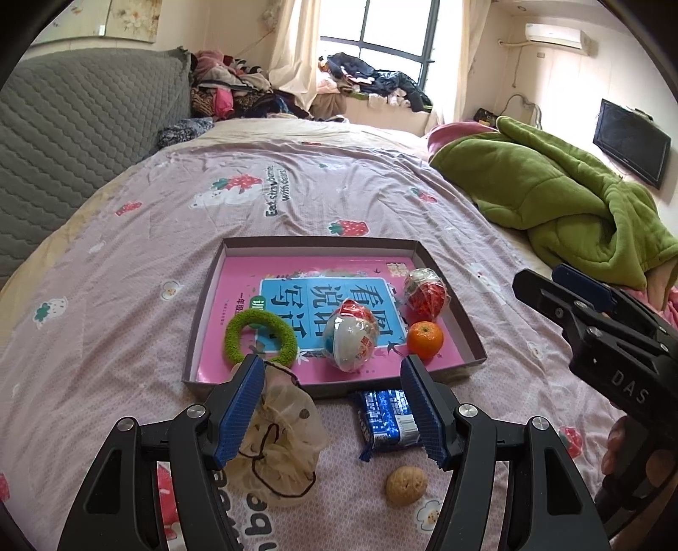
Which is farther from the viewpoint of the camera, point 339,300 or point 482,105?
point 482,105

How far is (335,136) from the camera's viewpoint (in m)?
1.06

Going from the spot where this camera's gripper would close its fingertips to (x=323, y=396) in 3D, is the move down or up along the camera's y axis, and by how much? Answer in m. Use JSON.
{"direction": "down", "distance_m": 0.060}

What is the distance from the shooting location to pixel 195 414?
71mm

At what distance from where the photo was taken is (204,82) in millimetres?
1174

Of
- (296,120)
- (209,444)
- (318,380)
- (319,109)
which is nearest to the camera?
(209,444)

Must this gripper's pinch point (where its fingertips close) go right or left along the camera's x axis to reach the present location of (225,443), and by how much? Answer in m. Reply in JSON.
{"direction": "left", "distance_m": 0.034}

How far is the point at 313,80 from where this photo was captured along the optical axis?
1.82 m

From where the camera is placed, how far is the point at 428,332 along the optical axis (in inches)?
10.00

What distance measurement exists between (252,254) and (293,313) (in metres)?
0.12

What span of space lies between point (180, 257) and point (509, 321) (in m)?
0.49

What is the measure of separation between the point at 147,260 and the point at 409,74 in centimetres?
365.6

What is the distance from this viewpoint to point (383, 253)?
398mm

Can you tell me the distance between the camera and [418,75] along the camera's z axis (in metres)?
2.41

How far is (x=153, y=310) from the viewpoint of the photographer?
26.0 centimetres

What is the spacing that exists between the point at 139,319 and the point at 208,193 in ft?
1.12

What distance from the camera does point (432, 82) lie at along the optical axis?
233.0cm

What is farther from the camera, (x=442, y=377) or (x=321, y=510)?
(x=442, y=377)

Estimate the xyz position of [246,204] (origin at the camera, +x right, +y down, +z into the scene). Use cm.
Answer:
(-17.1, -16.7, 46.7)

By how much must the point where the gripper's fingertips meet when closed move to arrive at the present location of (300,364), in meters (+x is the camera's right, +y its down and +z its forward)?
(-0.034, 0.037, 0.118)

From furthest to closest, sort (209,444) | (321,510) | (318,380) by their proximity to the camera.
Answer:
(318,380) > (321,510) > (209,444)

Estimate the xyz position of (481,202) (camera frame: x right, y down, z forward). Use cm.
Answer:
(40.2, -24.1, 60.9)

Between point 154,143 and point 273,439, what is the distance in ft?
4.28

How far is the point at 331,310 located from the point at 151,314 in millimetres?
220

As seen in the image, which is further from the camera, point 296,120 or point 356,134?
point 296,120

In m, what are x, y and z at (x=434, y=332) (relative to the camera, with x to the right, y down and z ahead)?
(0.102, 0.043, 0.255)

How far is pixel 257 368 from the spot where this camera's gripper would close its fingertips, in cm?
4.0
